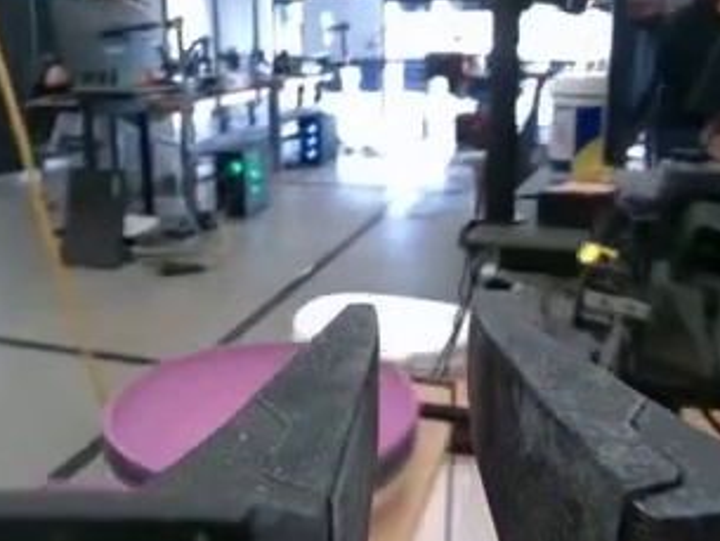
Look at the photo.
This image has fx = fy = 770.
The range from the camera to the surface at <303, 329> is 5.7 feet.
From the viewpoint of this photo, the surface at <105, 124> is 15.1 feet away.
Looking at the surface at <631, 17> and the surface at <10, 442>, what sits nearer the lens is the surface at <631, 17>.
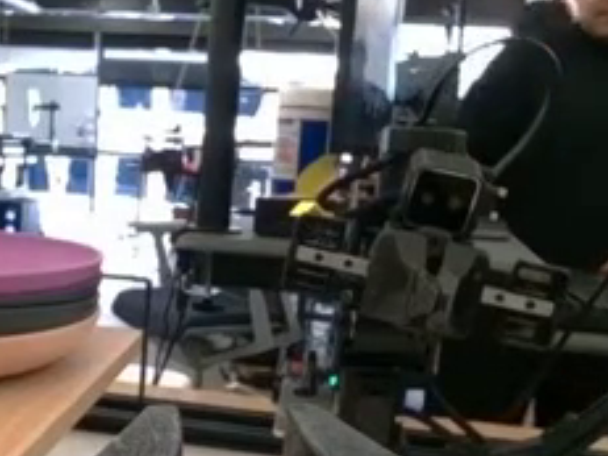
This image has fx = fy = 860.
The range from the camera to the surface at <511, 267> is 2.0 feet.
From the viewpoint of this photo, the surface at <472, 172> is 2.0 feet away.
Looking at the surface at <11, 56> and the surface at <435, 312>, what sits nearer the lens is the surface at <435, 312>.
